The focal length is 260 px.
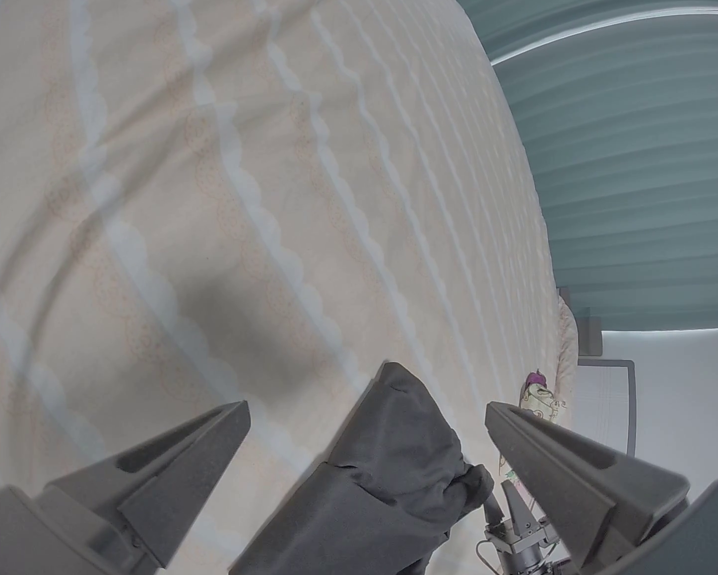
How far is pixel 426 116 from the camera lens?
312 millimetres

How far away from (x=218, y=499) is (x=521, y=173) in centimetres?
102.8

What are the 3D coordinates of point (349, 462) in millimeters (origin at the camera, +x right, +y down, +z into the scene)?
(-7, 128, 166)

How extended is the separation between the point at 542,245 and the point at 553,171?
24.22 inches

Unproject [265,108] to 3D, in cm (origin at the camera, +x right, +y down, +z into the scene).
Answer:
(-6.7, -12.5, 15.2)

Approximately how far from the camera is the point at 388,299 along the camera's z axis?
232 mm

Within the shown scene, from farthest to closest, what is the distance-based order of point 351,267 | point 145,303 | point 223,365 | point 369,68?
point 369,68 → point 351,267 → point 223,365 → point 145,303

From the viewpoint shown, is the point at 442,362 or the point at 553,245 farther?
the point at 553,245

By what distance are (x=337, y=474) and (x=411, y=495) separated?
102mm

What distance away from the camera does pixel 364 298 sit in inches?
8.35

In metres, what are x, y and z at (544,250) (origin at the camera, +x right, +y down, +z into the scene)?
(0.761, -0.153, 0.909)

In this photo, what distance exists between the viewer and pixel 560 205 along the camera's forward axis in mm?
1180

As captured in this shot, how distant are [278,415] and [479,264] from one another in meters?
0.357

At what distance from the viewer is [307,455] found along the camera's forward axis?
0.165 metres

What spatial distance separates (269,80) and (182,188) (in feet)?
0.362

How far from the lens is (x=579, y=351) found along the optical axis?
1276 millimetres

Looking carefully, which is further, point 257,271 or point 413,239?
point 413,239

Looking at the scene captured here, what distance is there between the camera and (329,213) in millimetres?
191

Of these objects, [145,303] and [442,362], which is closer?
[145,303]

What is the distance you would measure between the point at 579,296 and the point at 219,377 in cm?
201.9

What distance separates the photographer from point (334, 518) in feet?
0.506

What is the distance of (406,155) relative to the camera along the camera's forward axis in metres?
0.267

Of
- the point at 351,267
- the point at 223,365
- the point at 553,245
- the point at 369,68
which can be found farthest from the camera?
the point at 553,245
